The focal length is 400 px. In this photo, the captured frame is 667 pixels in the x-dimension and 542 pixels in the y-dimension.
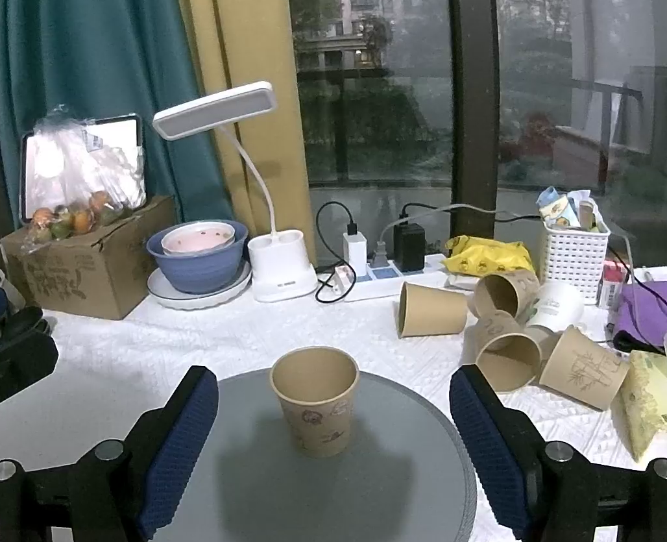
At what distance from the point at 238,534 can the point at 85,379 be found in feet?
0.988

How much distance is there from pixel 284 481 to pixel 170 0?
0.615 m

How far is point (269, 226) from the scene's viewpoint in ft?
2.117

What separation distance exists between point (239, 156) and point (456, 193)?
37.1cm

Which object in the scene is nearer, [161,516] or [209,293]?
[161,516]

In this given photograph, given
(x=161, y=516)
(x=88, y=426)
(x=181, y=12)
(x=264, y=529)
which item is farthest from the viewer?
(x=181, y=12)

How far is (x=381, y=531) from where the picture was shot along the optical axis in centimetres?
25.8

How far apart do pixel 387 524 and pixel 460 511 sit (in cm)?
5.9

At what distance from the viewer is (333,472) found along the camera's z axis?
12.49 inches

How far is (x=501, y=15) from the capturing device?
0.523m

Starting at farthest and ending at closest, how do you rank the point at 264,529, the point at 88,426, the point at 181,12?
the point at 181,12
the point at 88,426
the point at 264,529

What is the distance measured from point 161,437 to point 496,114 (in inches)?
25.29

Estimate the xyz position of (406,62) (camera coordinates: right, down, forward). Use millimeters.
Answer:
(126, -360, 618)

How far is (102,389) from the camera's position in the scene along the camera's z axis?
412 mm

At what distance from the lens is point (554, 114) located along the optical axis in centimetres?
59.5

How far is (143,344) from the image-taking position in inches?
19.64

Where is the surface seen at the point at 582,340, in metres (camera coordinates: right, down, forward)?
(0.251, 0.071, 0.343)

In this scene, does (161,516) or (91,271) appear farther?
(91,271)

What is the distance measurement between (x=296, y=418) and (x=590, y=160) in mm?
692

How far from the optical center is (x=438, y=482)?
0.295 meters

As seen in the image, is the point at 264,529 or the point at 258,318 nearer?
the point at 264,529

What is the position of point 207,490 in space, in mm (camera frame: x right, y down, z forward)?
(-109, 191, 298)

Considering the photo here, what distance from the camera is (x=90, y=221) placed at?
1.767 feet
